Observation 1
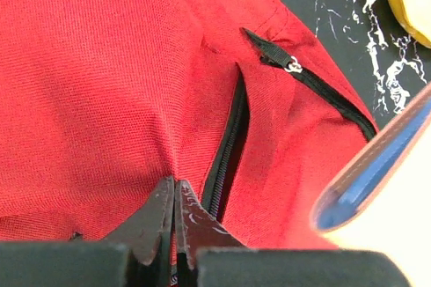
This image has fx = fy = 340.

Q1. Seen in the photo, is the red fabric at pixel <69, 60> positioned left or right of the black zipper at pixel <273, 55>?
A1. left

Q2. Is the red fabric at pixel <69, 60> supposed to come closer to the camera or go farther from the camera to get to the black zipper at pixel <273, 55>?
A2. farther

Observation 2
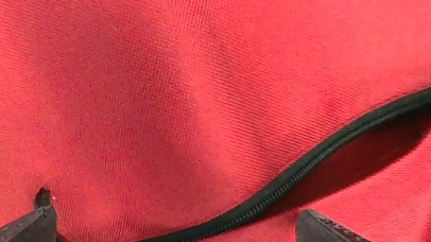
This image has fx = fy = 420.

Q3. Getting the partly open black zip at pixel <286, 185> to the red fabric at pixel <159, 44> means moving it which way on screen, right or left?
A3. left

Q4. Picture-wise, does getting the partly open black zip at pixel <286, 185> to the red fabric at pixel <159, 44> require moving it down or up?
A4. up

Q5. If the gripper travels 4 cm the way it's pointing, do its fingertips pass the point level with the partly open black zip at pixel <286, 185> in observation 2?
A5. yes

